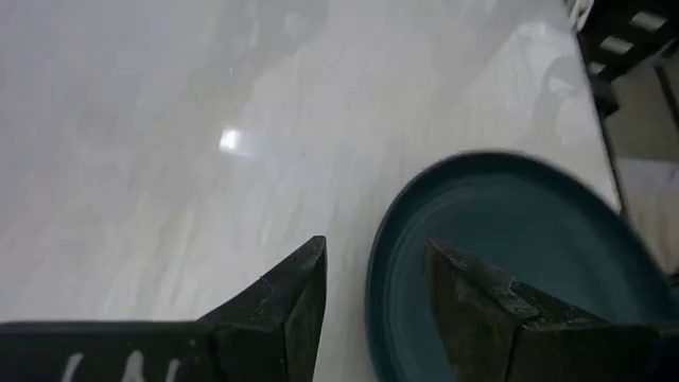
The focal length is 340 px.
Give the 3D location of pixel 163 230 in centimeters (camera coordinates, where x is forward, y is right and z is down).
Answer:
(17.1, -8.9, 1.8)

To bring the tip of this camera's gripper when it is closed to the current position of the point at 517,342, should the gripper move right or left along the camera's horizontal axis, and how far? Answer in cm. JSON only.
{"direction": "right", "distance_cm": 1.9}

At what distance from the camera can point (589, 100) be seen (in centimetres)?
31.1

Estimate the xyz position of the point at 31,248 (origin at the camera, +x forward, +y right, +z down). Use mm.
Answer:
(154, -141, 25)

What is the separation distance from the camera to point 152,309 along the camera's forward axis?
0.509 feet

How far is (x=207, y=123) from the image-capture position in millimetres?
202

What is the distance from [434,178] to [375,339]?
10.4 centimetres

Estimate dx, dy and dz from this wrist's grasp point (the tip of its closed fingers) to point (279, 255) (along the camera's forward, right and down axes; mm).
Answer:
(72, -43, 13)

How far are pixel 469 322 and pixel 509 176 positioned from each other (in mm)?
186

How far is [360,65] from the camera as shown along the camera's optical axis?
0.254m

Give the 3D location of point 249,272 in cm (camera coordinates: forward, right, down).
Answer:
(17.3, -4.7, 3.9)

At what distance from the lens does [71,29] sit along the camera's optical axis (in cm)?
20.6

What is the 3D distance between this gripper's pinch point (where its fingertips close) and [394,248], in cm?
9.1

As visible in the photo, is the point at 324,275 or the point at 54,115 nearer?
the point at 324,275

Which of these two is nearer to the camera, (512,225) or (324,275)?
(324,275)

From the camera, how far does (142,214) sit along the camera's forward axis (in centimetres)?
17.2

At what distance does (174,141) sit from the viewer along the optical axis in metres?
0.192

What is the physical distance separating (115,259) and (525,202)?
0.808ft

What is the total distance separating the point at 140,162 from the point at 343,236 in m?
0.117

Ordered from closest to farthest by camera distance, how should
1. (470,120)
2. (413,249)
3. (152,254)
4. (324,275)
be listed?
1. (324,275)
2. (152,254)
3. (413,249)
4. (470,120)

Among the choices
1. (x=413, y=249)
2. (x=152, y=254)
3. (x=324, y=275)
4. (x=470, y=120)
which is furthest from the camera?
(x=470, y=120)

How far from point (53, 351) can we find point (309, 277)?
4.7cm

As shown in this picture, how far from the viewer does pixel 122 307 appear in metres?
0.153

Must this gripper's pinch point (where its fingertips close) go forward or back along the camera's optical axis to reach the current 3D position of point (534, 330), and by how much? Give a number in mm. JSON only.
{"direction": "back", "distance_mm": 57}

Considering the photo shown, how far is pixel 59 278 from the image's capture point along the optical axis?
15.2cm

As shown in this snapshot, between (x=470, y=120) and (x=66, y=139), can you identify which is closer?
(x=66, y=139)
